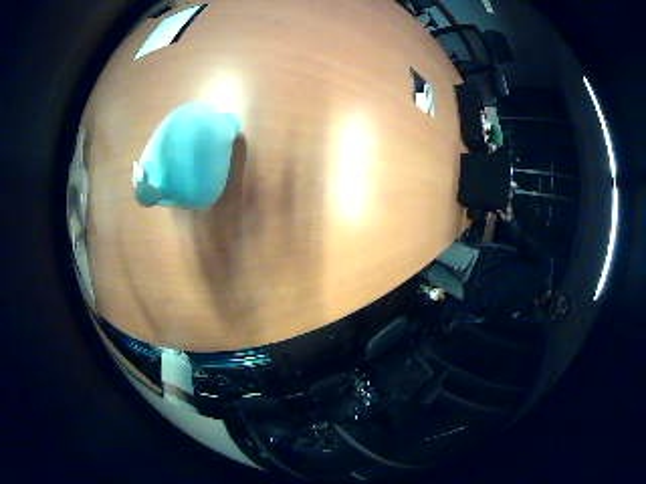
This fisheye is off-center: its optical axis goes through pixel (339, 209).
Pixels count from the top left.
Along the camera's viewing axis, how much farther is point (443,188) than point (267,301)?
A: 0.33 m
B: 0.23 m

A

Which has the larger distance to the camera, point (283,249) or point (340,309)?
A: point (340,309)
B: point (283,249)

A

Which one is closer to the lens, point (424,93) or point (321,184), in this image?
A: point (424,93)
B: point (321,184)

B

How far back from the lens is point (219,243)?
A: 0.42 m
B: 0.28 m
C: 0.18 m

C

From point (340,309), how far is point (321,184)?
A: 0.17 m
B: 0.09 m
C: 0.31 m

C

